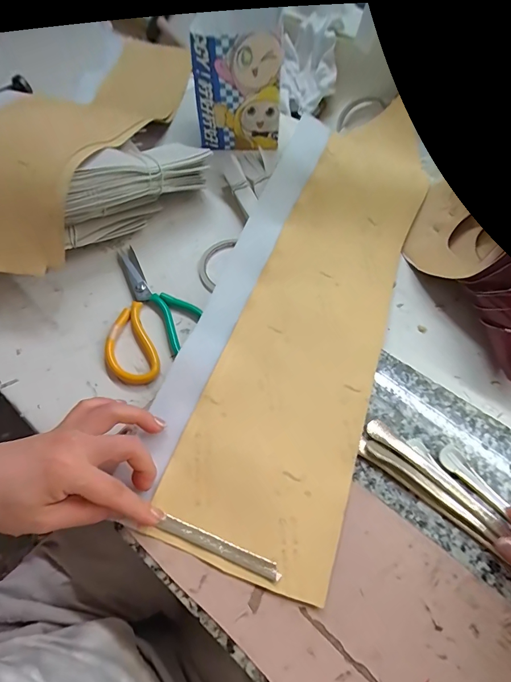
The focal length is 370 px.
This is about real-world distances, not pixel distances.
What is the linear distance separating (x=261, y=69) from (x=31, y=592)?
2.208ft

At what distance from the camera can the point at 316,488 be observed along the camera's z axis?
1.002 feet

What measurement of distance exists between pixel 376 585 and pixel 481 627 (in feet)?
0.24

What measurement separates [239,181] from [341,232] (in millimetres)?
169

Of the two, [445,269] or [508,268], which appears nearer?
[508,268]

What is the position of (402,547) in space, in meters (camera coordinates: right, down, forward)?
(0.114, 0.159, 0.286)

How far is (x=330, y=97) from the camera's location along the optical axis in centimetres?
69.6

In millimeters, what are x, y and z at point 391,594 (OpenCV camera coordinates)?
(100, 185, 270)

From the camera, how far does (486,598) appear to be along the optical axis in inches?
10.56

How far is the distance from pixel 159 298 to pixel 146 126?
0.32 m

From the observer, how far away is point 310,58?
0.71 meters

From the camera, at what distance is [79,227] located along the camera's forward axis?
45.2 centimetres

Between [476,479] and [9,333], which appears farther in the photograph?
[9,333]

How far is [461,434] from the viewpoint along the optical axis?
0.33 m

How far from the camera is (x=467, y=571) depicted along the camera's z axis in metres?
0.28

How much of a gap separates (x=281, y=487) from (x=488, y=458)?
0.18m

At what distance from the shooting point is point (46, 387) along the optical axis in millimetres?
382

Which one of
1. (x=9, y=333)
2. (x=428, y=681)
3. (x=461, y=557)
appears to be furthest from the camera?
(x=9, y=333)

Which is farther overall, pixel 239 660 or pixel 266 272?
pixel 266 272

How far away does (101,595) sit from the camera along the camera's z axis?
366mm

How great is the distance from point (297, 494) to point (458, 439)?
15.4 centimetres

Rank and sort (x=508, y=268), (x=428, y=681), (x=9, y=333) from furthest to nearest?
(x=9, y=333)
(x=508, y=268)
(x=428, y=681)

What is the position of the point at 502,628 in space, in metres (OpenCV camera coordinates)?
(0.173, 0.201, 0.259)
